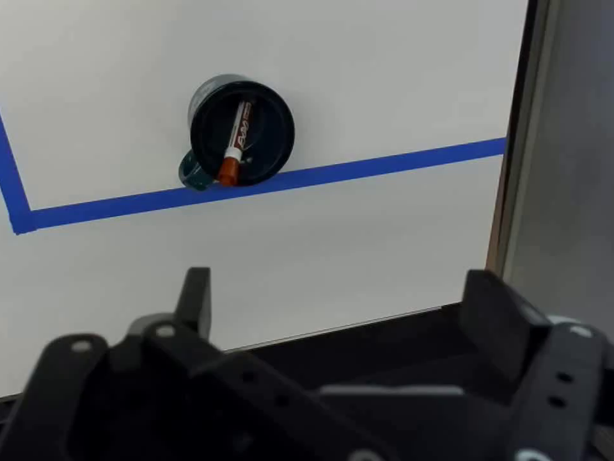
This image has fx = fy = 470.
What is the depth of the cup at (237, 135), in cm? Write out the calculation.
True span ≈ 10.4 cm
Endpoints: (189, 128), (292, 143)
Apparent span = √((292 - 189)² + (143 - 128)²) = 104 px
Distance from the camera = focal length · true span / apparent span = 470 · 10.4 / 104 = 47.0 cm
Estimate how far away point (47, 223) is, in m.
0.554
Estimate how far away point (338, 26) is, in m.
0.521
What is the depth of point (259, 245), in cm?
62.6
